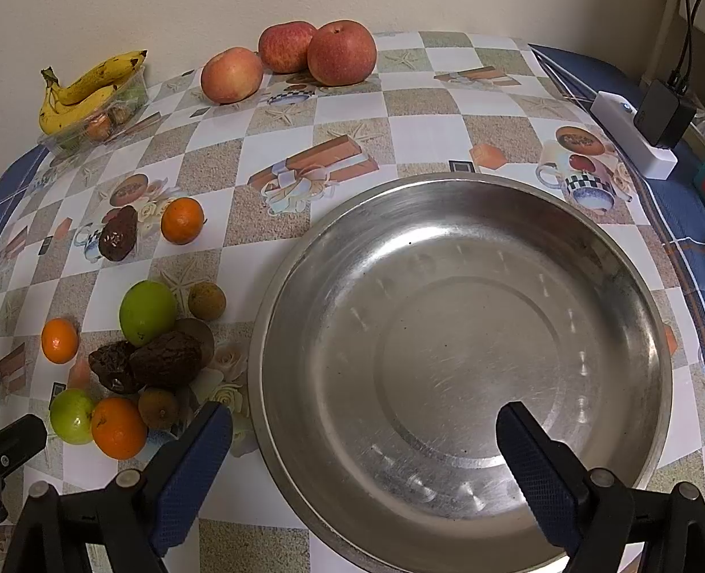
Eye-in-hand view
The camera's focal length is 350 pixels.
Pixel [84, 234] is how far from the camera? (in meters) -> 0.283
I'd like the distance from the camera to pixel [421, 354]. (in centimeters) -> 19.2
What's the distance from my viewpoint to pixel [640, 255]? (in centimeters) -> 20.4
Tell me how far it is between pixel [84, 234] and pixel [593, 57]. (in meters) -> 0.761
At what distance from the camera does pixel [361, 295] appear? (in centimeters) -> 21.2
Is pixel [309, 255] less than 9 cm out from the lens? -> no
